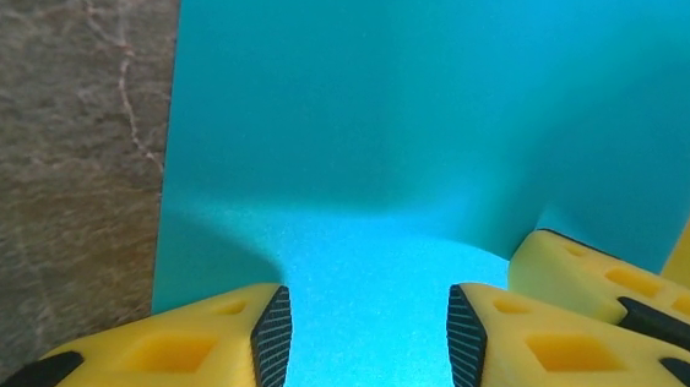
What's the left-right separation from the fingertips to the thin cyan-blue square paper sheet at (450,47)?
Right 15 mm.

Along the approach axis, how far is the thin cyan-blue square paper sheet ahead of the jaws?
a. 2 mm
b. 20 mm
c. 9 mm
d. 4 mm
b.

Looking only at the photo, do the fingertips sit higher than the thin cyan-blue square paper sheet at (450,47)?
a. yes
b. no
b.

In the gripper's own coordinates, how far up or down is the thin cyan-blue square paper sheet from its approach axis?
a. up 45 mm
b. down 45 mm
a.

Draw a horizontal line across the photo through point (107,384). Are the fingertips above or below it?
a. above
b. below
a.

